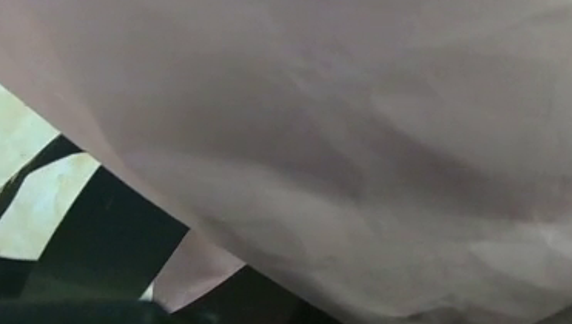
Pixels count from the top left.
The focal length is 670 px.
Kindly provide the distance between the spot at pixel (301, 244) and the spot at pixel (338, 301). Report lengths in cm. 0.8 centimetres
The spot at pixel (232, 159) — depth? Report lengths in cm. 7.3 centimetres
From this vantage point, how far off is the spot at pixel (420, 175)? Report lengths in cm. 7.1 centimetres
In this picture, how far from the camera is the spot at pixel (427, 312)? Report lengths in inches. 3.0 inches
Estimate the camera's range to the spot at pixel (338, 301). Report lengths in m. 0.077 metres
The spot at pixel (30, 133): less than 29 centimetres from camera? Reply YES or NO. NO
